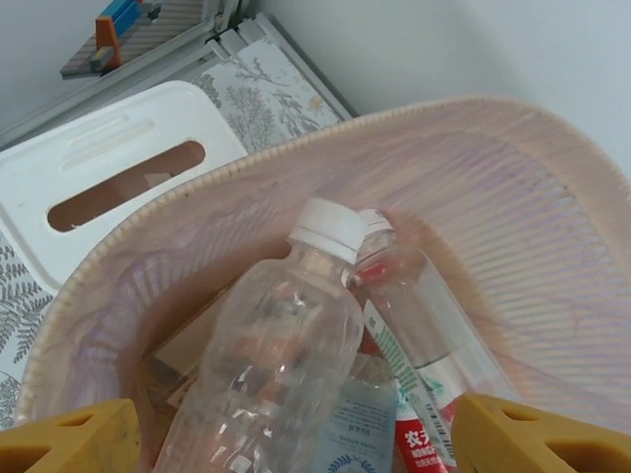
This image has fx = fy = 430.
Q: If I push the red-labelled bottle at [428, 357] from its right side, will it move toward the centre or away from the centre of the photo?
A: Toward the centre
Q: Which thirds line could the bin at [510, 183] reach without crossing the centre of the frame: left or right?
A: Right
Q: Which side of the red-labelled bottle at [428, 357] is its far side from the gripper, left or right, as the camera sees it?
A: Right
